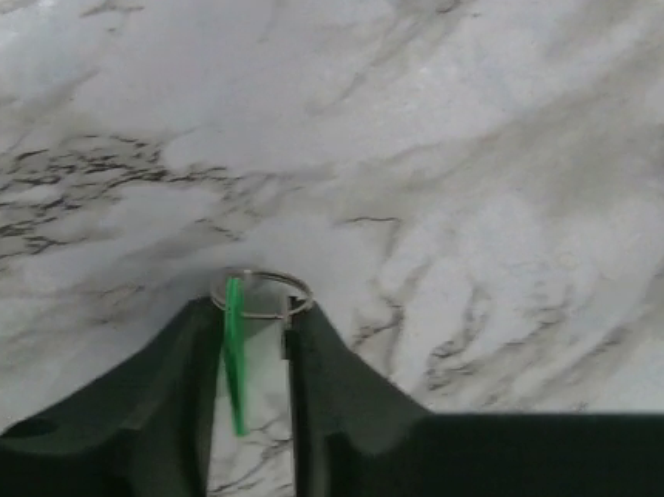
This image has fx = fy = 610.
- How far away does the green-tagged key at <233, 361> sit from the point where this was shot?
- 15.1 cm
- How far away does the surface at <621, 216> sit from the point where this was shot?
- 18.3 cm
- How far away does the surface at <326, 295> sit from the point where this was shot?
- 16.1 cm
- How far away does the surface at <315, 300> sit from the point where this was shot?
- 16.0 cm
